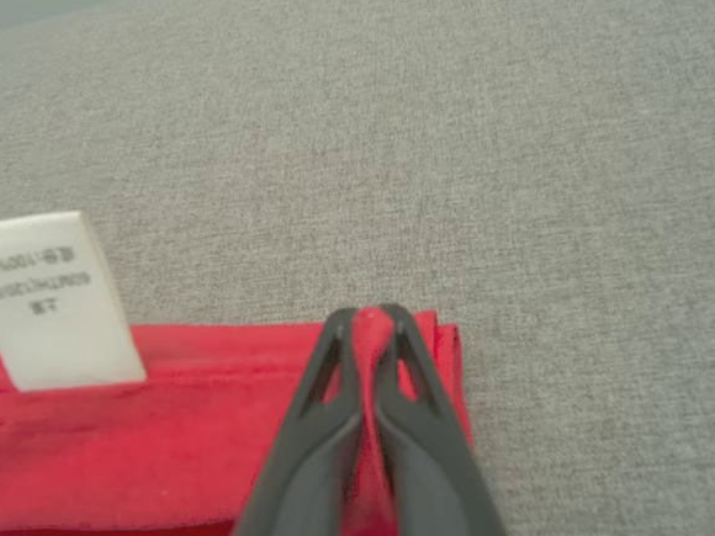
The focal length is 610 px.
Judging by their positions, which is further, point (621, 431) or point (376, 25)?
point (376, 25)

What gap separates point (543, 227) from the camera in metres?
0.173

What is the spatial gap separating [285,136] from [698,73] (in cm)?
13.9

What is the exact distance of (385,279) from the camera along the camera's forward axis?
0.173m

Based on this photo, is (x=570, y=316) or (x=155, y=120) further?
(x=155, y=120)

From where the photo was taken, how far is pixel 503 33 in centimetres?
23.1

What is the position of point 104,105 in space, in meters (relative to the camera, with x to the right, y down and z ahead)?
(-0.111, -0.071, 0.263)

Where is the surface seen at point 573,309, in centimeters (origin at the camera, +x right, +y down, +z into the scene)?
(5.5, 1.1, 15.6)

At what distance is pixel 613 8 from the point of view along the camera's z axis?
228 millimetres

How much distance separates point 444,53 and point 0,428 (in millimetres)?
191

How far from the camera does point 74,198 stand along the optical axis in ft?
0.745

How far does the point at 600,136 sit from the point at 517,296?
0.212ft

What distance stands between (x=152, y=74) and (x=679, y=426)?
0.804 feet

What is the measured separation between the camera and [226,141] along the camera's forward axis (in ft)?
0.739

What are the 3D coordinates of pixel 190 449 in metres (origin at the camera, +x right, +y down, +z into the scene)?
(-0.038, 0.041, 0.136)

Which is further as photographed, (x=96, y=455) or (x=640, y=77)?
(x=640, y=77)

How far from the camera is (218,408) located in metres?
0.140

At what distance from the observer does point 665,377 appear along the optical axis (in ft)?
0.465

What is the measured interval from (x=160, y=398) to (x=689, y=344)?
0.127 meters

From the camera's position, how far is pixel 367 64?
9.31 inches
